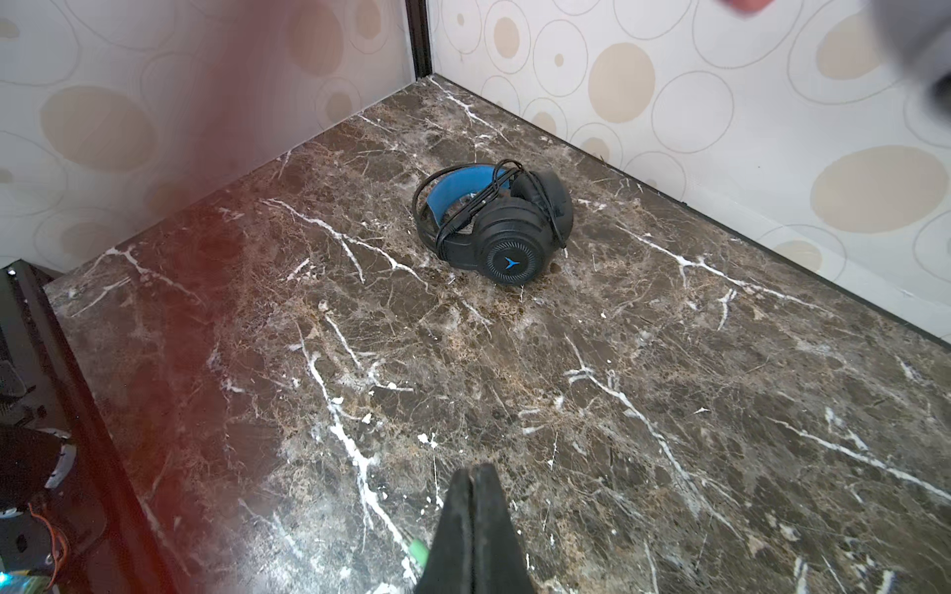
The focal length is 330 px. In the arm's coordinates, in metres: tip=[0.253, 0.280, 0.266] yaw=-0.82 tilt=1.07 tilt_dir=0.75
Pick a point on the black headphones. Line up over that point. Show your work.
Black headphones: pixel (520, 203)
Where the gripper would land: (472, 520)
Gap right in the image ~ 0.055 m
Gap up in the image ~ 0.278 m
Image right, in the arm's axes = (cos(yaw), sin(yaw)) = (cos(-0.82), sin(-0.82)) = (0.682, -0.731)
Image up, in the arm's axes = (-sin(yaw), cos(yaw)) = (0.731, 0.682)
Move = gap right * image right + gap up * image up = 0.055 * (0.682, -0.731) + 0.278 * (0.731, 0.682) = (0.241, 0.149) m
New position = tip + move = (0.253, 0.280) + (0.241, 0.149) = (0.494, 0.429) m
Distance to move = sqrt(0.241**2 + 0.149**2) = 0.283 m
Lined up to begin with (within 0.02 m)? 0.283 >= 0.02, so no
